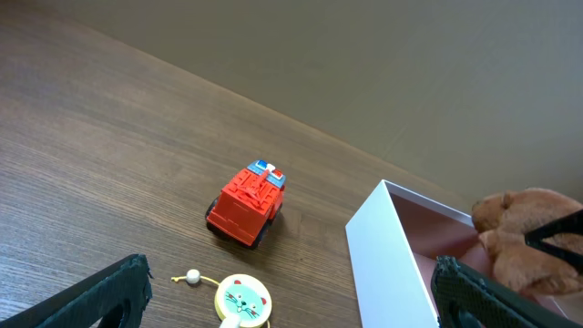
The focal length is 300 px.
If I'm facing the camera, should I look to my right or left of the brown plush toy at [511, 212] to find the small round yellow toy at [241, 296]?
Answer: right
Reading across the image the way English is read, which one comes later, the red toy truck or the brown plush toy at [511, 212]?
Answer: the brown plush toy
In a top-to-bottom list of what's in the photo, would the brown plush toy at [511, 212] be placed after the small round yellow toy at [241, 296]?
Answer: no
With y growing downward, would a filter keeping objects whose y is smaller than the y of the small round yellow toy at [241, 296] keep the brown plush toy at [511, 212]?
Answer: yes
